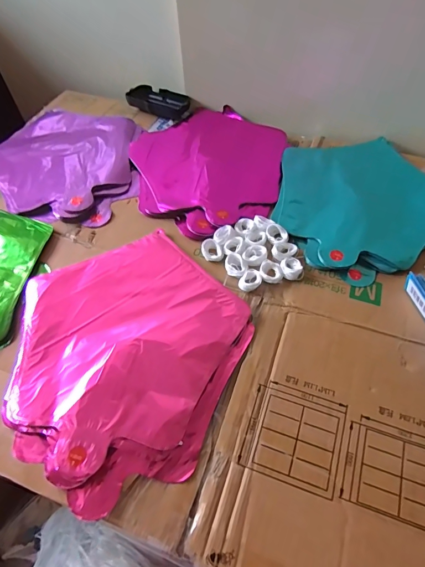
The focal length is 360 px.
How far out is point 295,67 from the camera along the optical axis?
2.201 ft

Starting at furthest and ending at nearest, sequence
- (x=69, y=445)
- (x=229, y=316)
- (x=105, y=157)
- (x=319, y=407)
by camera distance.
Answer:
1. (x=105, y=157)
2. (x=229, y=316)
3. (x=319, y=407)
4. (x=69, y=445)

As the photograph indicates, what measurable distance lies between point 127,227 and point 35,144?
0.248 metres

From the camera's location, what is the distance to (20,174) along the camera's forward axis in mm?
531

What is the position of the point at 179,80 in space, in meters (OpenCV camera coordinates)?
(-0.057, -0.345, 0.618)

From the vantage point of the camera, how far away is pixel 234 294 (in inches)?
15.86

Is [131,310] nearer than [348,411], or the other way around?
[348,411]

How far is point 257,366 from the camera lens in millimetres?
361

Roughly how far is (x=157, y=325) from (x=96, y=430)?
11.3 cm

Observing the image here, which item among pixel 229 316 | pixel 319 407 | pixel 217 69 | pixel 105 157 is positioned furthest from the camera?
pixel 217 69

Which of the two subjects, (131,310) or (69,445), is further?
(131,310)

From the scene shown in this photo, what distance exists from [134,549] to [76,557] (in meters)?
0.063

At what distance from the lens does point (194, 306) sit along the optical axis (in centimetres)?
39.1

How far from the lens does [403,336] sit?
14.67 inches

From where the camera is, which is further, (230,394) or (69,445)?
(230,394)

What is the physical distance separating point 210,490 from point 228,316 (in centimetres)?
16.0

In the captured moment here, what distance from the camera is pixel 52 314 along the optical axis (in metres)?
0.390

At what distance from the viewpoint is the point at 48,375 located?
350mm

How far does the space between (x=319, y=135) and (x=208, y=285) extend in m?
0.355

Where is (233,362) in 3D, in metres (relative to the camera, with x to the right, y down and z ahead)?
(0.021, 0.079, 0.361)

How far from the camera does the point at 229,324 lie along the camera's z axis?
376 millimetres

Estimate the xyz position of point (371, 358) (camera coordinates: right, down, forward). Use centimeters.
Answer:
(15.8, 7.5, 36.1)

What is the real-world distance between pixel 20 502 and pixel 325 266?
2.509ft
